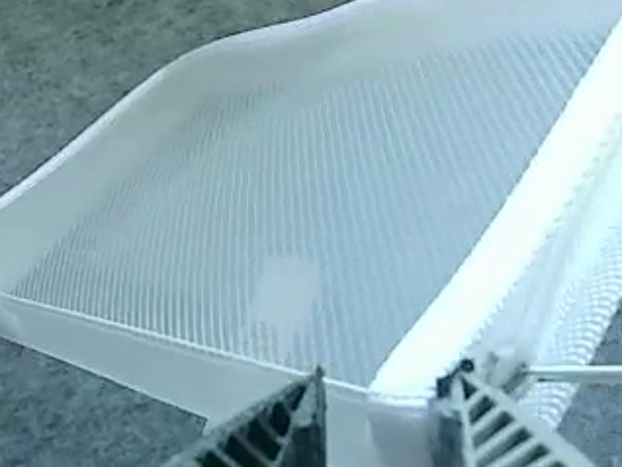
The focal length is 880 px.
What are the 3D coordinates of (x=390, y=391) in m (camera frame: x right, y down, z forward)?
(0.012, 0.024, 0.134)

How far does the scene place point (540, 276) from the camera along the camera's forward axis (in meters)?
0.151

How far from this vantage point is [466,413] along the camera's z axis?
0.115 metres

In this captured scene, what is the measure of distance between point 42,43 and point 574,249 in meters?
0.267

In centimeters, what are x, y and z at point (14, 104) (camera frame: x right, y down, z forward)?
(-11.2, -4.9, 34.3)

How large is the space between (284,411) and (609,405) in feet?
0.498

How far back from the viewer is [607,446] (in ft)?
0.772

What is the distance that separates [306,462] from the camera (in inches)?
4.63

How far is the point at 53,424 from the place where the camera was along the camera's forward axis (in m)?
0.260

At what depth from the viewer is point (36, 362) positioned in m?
0.274

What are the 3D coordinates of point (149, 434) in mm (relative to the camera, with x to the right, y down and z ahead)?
(-46, 58, 255)

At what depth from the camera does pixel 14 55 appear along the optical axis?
36.0 cm

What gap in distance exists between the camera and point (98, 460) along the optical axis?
25.2 centimetres

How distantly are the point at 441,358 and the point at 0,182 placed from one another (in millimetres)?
228

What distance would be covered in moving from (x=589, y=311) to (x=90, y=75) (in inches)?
9.64

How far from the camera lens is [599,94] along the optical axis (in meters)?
0.177
